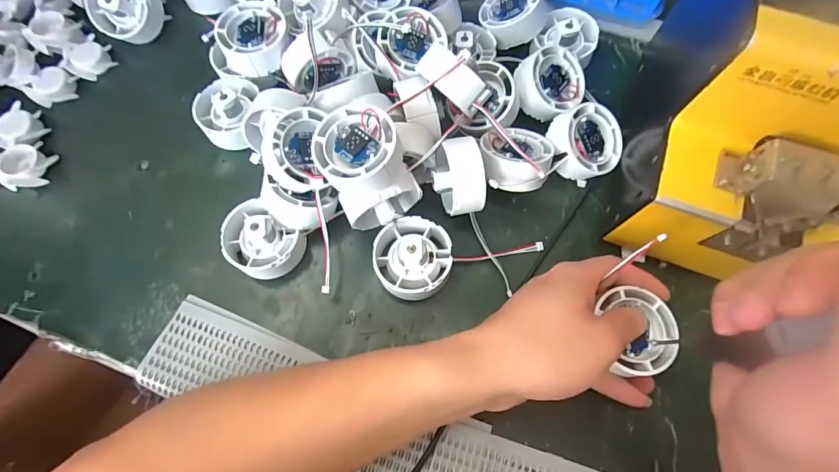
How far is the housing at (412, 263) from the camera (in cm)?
29.5
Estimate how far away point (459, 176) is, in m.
0.284
